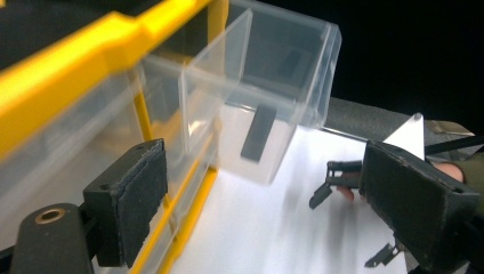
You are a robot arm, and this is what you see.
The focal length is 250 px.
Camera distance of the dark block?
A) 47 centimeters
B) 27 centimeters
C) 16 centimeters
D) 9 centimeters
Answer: C
